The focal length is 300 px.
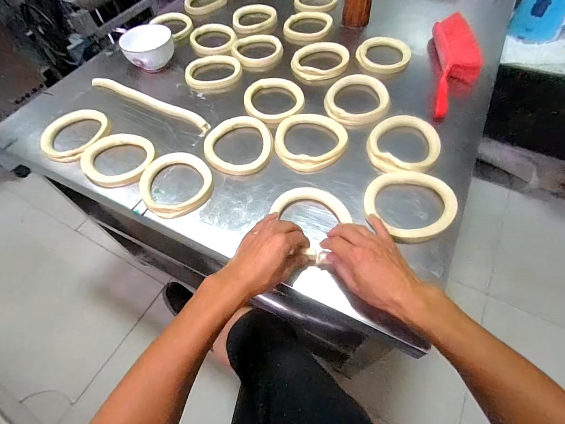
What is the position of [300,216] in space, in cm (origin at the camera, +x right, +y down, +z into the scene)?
(3.3, 0.9, 54.3)

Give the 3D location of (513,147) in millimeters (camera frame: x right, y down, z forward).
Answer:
(1035, -290, 1343)

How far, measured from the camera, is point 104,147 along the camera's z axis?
66.0cm

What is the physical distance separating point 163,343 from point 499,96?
1.57 meters

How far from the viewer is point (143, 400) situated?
0.30 metres

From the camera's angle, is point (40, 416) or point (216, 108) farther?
point (40, 416)

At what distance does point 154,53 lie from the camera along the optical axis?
0.81 metres

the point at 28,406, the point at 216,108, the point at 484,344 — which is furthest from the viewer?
the point at 28,406

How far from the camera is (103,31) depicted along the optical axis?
2050 millimetres

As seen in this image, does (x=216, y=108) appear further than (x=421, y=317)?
Yes

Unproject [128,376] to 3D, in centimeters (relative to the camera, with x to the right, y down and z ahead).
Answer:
(-16.4, 17.5, 31.8)

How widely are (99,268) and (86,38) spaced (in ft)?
4.77

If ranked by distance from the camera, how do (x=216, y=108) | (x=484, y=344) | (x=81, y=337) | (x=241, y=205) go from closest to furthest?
(x=484, y=344) → (x=241, y=205) → (x=216, y=108) → (x=81, y=337)

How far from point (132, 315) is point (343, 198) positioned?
1.25 metres

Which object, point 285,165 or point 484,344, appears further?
point 285,165

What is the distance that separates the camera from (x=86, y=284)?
1437 mm

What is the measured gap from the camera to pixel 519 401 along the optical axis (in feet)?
0.96

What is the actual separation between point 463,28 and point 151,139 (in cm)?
82.0

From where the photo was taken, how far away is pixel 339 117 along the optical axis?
68.3 centimetres

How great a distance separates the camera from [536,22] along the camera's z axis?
1146 mm

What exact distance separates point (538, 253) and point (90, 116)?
1.88m

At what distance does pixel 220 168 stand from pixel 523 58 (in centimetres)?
128.9

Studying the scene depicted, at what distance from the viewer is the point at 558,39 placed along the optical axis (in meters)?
1.16
